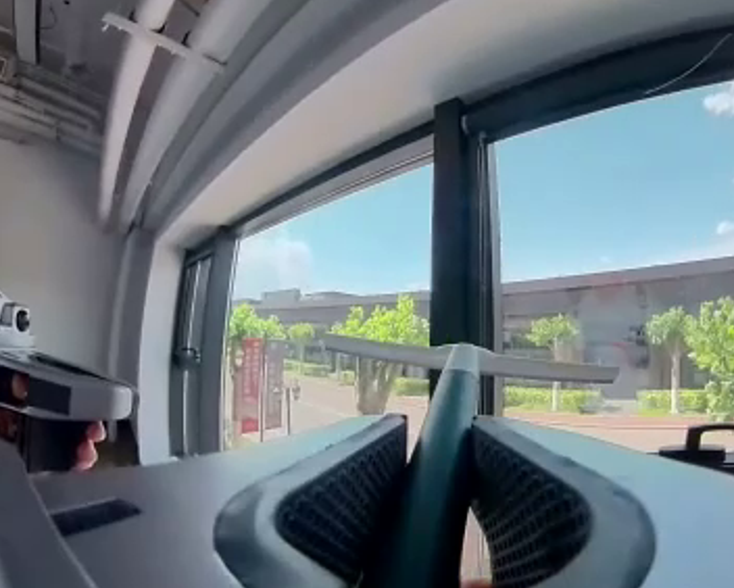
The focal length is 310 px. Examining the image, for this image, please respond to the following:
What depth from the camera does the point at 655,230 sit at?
44.3 cm

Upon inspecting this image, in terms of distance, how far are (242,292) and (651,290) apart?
184.5cm

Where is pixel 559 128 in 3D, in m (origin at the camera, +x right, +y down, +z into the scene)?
(0.441, -0.391, 0.584)

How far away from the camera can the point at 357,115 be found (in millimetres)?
843

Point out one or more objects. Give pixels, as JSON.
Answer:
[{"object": "squeegee handle", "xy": [413, 566]}]

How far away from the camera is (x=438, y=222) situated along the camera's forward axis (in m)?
0.71

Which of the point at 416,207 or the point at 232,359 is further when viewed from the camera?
the point at 232,359

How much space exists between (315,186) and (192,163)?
3.097 feet

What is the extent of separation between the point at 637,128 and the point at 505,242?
1.320 ft

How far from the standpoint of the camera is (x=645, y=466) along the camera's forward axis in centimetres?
5.3

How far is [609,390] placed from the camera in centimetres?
48.8

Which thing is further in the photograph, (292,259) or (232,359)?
(232,359)

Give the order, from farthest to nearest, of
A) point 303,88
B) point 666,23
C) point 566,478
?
point 303,88
point 666,23
point 566,478

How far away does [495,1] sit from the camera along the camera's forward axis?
1.350 feet

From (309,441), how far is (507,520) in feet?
0.20

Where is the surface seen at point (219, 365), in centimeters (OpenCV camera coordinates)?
(-89.5, 43.8, 189.6)

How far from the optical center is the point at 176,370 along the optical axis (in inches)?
100.11

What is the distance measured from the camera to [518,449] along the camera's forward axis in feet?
0.25
